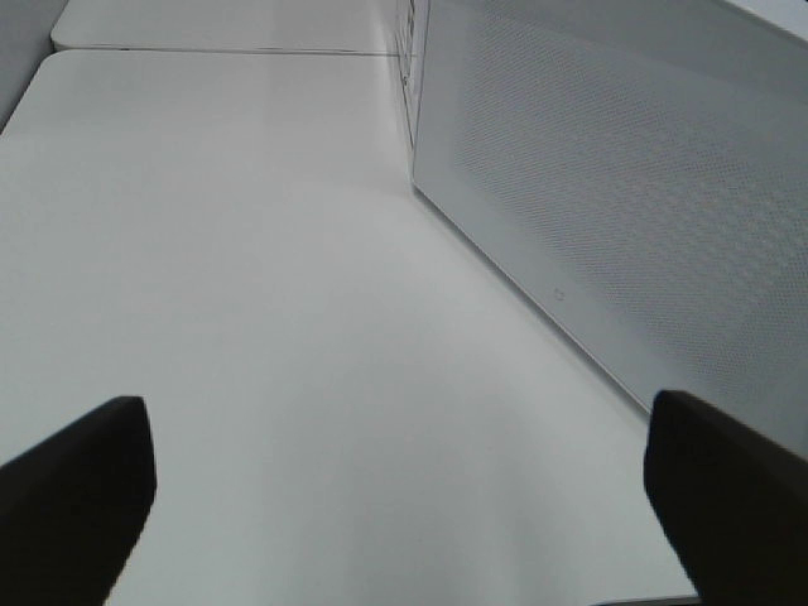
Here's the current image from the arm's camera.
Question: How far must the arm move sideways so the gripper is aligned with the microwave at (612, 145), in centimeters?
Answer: The left/right displacement of the microwave at (612, 145) relative to the tool tip is 11.8 cm to the right.

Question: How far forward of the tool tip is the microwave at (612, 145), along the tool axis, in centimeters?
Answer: Depth-wise, along the approach, the microwave at (612, 145) lies in front of the fingers by 24.0 cm.

